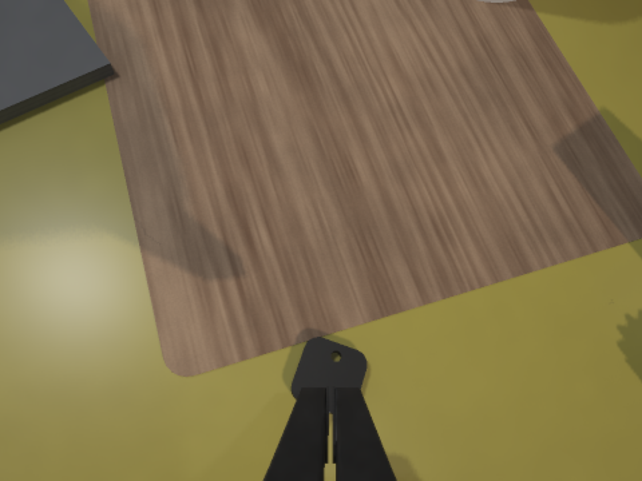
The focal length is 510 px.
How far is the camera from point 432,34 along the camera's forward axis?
25.9 cm

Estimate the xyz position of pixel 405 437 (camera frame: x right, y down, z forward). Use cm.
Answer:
(3.0, 7.0, 17.8)

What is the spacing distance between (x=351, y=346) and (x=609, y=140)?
0.16 meters

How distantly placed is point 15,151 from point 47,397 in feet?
0.33

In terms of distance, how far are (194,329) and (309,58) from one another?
0.14 meters

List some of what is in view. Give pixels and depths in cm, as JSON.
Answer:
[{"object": "key", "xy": [327, 369], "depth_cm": 18.1}]

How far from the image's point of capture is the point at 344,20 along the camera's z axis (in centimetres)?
25.6

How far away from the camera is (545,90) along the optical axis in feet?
0.82

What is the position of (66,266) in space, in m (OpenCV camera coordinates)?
(-0.095, 0.010, 0.190)

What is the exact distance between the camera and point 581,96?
252 millimetres

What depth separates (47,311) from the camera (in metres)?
0.18

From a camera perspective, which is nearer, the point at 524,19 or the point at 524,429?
the point at 524,429

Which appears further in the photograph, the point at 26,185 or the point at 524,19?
the point at 524,19

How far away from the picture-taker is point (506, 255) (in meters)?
0.21

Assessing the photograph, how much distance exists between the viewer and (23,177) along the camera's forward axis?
0.20m

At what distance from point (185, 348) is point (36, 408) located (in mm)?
51

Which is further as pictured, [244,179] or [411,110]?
[411,110]

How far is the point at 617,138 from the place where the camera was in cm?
24.5
